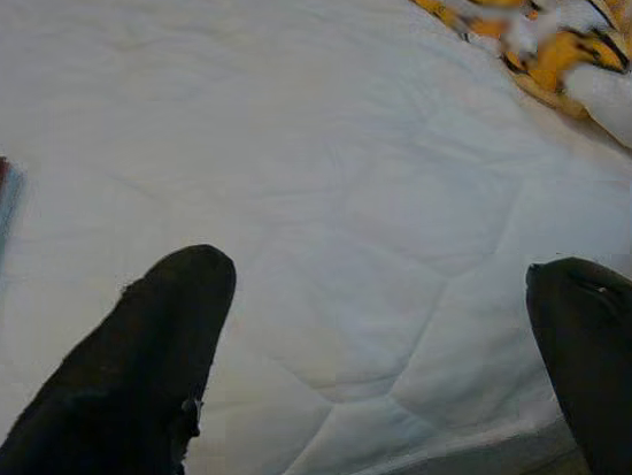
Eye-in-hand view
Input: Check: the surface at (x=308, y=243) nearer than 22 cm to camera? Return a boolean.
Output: False
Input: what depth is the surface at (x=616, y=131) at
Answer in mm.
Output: The camera is 365 mm from the surface at (x=616, y=131).
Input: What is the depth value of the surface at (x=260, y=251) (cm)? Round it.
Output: Its depth is about 34 cm.
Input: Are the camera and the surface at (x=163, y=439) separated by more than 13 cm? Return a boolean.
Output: False
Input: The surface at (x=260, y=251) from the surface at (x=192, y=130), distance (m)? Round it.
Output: Around 0.17 m.
